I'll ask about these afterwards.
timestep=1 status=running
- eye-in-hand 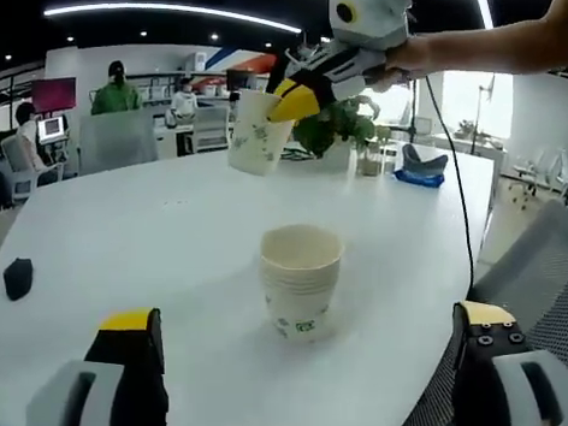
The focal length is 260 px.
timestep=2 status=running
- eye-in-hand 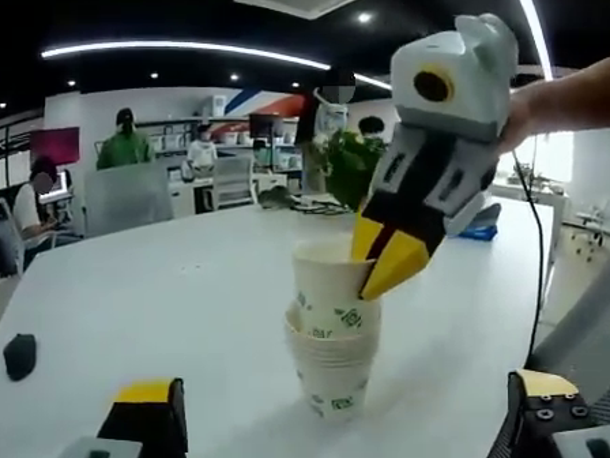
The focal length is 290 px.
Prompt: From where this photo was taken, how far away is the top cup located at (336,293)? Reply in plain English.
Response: 0.170 meters.

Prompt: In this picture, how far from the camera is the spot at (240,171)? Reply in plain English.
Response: The spot at (240,171) sits about 3.068 meters away.

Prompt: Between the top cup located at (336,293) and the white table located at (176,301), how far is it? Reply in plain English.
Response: They're about 0.374 meters apart.

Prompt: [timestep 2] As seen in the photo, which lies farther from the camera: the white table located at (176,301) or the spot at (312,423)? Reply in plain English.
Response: That would be the white table located at (176,301).

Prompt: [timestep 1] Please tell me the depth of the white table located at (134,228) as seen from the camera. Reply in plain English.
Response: It's 0.460 meters away.

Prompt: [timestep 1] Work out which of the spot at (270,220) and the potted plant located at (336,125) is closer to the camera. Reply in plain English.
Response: The spot at (270,220), it seems.

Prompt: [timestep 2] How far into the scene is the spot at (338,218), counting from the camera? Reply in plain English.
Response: It's about 1.024 meters away.

